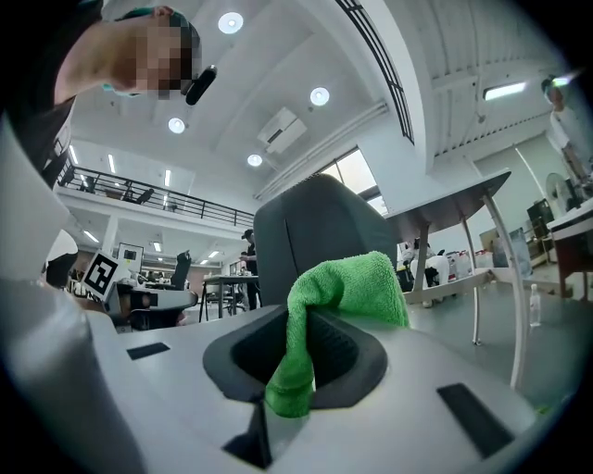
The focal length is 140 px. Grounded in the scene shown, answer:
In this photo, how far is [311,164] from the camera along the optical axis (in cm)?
479.8

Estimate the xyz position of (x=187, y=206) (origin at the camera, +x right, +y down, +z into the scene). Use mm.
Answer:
(-3802, -1026, 4068)

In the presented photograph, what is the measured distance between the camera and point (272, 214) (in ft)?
1.33

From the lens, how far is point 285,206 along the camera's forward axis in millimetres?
375

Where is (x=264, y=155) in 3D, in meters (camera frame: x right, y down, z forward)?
(-1.281, -3.145, 4.944)

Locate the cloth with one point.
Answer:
(348,287)

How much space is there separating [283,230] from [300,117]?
5.25 metres

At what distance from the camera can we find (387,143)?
10.154 feet

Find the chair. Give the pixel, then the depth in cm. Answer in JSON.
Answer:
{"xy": [315, 231], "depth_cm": 32.0}

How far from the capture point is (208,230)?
418.4 centimetres

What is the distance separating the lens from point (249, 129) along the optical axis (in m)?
4.26

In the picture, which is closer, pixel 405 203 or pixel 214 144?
pixel 405 203

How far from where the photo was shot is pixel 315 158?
468.5cm

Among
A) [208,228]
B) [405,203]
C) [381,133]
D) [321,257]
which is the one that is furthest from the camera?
[208,228]

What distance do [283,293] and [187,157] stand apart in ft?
21.66

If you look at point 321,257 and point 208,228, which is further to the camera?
point 208,228

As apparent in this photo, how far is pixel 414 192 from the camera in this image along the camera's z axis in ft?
8.46

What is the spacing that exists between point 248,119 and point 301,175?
2.84 meters

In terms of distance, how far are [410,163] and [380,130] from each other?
4.955 feet
